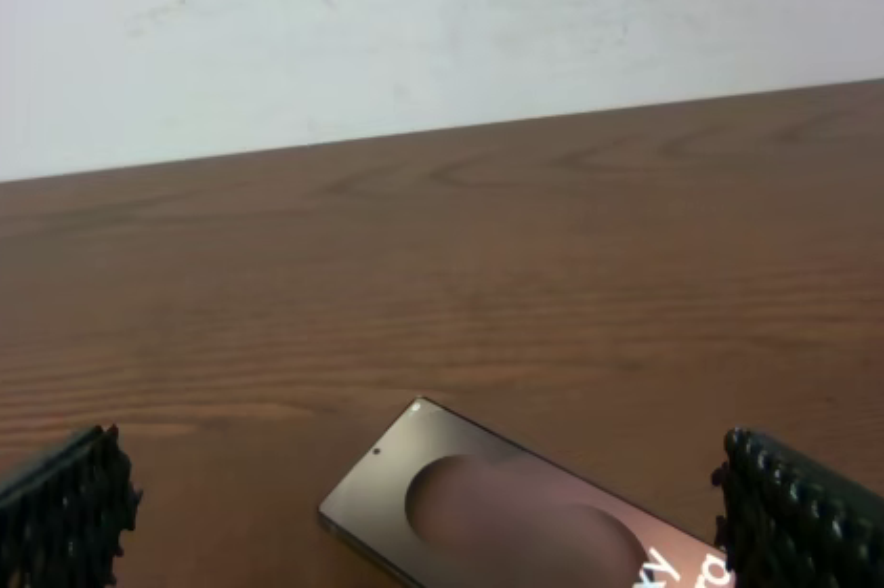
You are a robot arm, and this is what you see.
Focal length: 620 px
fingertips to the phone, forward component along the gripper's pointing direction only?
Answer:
Roughly 117 millimeters.
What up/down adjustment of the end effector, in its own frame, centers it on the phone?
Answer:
143 millimeters down.
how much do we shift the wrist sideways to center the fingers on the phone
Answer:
8 millimeters right.
